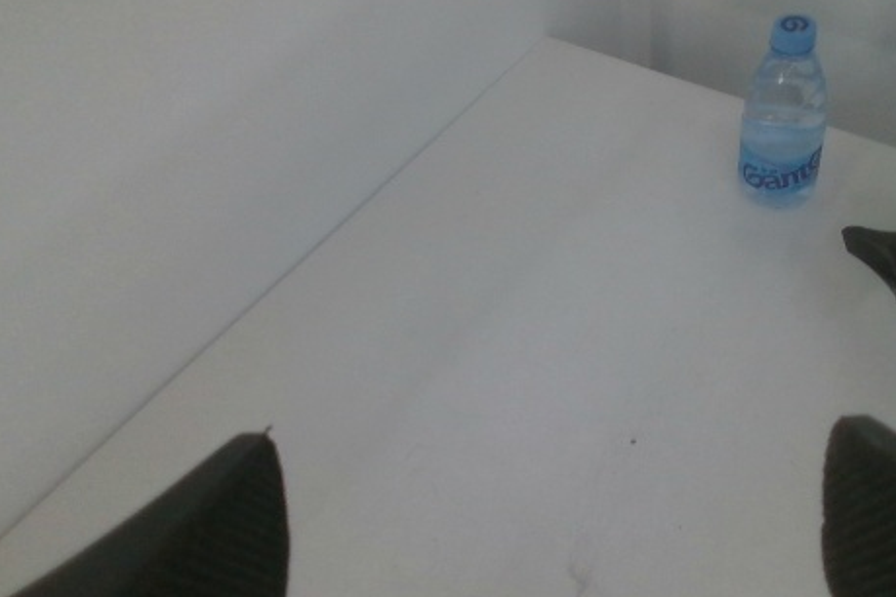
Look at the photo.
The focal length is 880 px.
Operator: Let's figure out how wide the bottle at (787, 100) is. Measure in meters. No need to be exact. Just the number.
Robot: 0.06
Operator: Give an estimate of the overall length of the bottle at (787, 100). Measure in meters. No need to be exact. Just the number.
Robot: 0.16
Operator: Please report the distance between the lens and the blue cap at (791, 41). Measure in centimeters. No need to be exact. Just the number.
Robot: 62
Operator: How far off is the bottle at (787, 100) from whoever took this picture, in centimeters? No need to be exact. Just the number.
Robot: 64
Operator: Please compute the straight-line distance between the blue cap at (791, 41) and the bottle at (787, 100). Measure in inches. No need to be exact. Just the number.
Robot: 2
